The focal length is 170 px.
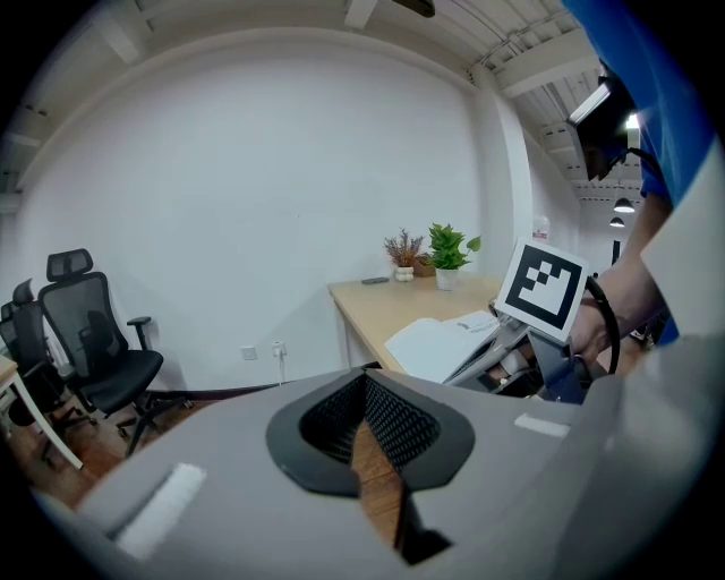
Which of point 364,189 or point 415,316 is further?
point 364,189

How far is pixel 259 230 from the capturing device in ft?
2.641

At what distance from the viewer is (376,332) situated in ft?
1.393

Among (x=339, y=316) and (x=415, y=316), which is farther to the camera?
(x=339, y=316)

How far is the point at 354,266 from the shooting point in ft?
3.352

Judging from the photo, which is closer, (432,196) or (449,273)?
(449,273)

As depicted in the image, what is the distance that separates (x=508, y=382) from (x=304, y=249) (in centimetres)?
95.8

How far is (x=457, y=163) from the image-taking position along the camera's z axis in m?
1.122

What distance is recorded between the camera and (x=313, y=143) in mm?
781

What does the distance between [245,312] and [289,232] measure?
1.700ft

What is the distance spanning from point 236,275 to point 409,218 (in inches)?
44.00

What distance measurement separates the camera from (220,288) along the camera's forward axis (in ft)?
2.584

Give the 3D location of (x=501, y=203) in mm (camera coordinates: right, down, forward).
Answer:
(1267, -760, 1206)

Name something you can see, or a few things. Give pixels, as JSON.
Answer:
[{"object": "ceiling lamp", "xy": [623, 207]}]

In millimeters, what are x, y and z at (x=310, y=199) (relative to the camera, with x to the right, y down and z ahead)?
(-280, -479, 860)

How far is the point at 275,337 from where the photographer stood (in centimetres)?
95.0

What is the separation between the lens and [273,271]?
0.875 meters

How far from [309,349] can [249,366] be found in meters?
0.418
